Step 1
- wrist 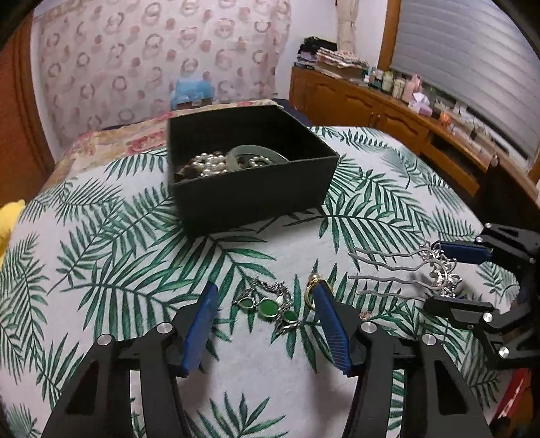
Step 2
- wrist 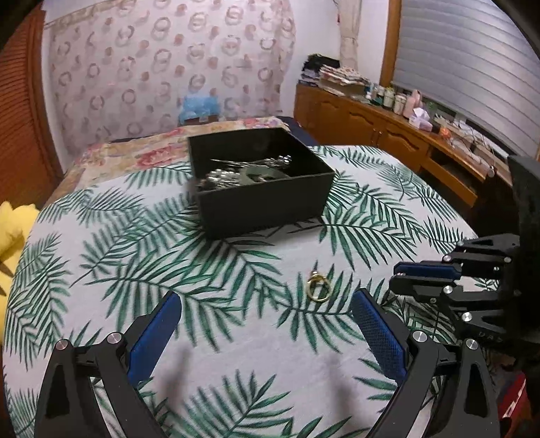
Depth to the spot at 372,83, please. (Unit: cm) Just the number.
149.3
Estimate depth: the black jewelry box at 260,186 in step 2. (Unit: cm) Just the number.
17.3
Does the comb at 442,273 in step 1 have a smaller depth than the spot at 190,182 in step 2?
yes
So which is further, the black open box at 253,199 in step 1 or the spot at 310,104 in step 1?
spot at 310,104 in step 1
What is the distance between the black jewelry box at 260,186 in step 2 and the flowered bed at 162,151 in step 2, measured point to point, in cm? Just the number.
103.9
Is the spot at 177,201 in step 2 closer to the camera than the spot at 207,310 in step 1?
no
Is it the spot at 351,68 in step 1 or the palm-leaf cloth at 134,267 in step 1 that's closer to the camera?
palm-leaf cloth at 134,267 in step 1
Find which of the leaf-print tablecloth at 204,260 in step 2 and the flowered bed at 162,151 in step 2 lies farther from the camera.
flowered bed
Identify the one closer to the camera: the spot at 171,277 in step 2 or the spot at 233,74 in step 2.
spot at 171,277 in step 2
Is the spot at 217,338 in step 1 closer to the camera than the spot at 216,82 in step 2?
yes
